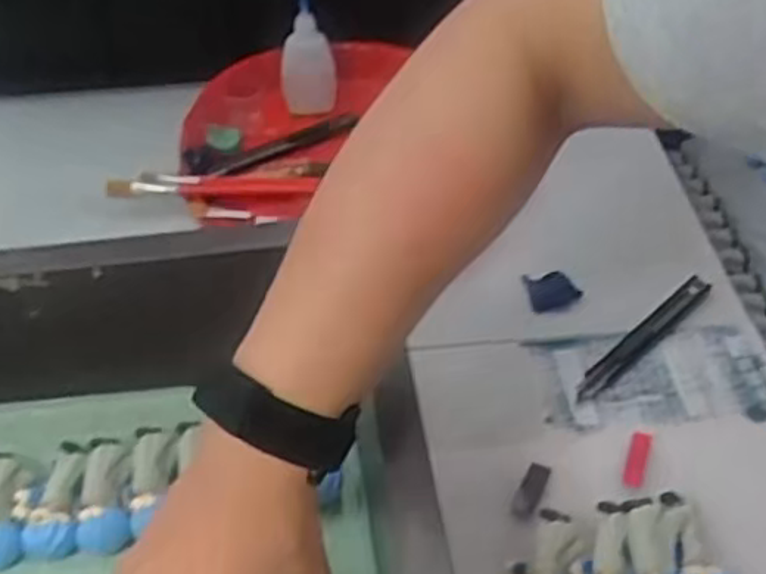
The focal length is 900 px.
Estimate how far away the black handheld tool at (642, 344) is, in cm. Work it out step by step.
Edges: (576, 399), (705, 281)
Real size parallel to the image plane ~ 11.4 cm
Size in pixels = sqrt((705 - 576)**2 + (399 - 281)**2) = 175 px
Distance = focal length * real size / size in pixels = 900 * 11.4 / 175 = 58.6 cm
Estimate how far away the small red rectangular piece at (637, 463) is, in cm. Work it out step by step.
Edges: (643, 431), (630, 488)
Real size parallel to the image plane ~ 3.4 cm
Size in pixels = sqrt((643 - 630)**2 + (488 - 431)**2) = 58 px
Distance = focal length * real size / size in pixels = 900 * 3.4 / 58 = 52.8 cm
